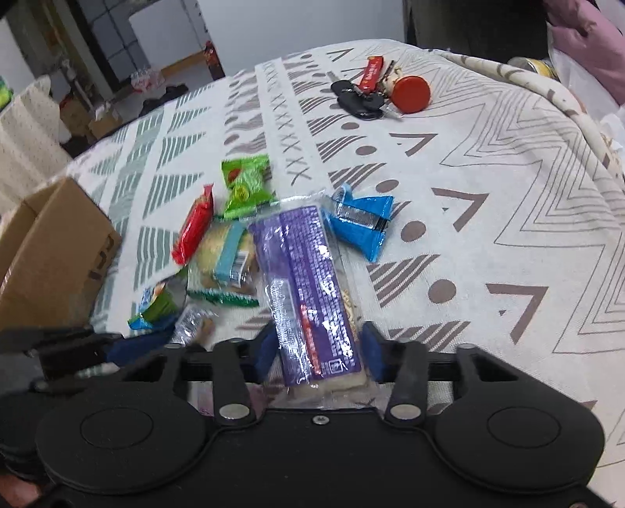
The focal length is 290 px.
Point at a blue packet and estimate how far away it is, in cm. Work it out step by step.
Location: (359, 221)
Endpoints: (328, 214), (385, 230)
Size in the image = √((385 − 328)² + (230 − 214)²) = 59 px
Physical size ≈ 3.9 cm
Depth = focal length × physical size ÷ size in the image = 290 × 3.9 ÷ 59 = 19.2 cm
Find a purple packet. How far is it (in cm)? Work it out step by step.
Location: (293, 256)
Endpoints: (270, 303), (338, 287)
Size in the image = √((338 − 270)² + (303 − 287)²) = 70 px
Physical size ≈ 3.4 cm
Depth = focal length × physical size ÷ size in the image = 290 × 3.4 ÷ 70 = 14.1 cm
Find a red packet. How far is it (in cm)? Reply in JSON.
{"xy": [198, 219], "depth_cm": 22.1}
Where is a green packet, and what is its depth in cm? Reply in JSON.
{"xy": [244, 175], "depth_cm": 22.7}
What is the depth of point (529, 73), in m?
0.20
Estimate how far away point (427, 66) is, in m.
0.28
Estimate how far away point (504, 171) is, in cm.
19.7
